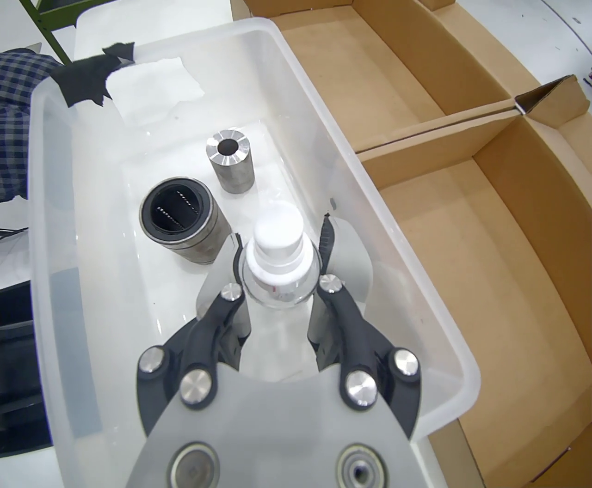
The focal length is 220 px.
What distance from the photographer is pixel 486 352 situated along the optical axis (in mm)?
189

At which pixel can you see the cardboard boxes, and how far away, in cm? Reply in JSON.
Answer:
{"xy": [463, 259], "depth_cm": 21.5}

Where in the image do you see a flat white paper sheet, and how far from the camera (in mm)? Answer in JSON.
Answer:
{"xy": [149, 88], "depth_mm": 183}

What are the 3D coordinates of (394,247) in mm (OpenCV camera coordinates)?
(58, 6, 119)

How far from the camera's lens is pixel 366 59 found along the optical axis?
299 mm

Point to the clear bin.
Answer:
(324,139)

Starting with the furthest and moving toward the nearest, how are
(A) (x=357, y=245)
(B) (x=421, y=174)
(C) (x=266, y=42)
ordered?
(B) (x=421, y=174), (C) (x=266, y=42), (A) (x=357, y=245)

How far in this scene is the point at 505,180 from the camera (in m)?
0.228

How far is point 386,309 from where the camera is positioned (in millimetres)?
148

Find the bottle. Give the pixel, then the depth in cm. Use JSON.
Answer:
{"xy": [280, 287], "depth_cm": 9.3}

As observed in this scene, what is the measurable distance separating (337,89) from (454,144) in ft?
0.522

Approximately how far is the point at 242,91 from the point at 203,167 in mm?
88

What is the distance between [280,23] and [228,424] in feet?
1.489

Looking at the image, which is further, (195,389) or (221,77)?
(221,77)

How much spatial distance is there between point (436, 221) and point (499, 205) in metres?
0.087

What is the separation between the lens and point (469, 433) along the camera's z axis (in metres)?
0.167

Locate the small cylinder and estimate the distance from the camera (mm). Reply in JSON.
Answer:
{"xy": [232, 161], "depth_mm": 185}

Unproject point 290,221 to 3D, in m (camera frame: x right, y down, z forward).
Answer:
(0.000, -0.005, 0.083)

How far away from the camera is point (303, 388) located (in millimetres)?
58

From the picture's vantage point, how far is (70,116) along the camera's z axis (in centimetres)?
17.0

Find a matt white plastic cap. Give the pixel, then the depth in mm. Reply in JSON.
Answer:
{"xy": [278, 233], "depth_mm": 81}

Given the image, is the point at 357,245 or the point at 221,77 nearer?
the point at 357,245

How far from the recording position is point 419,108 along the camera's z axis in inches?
10.80
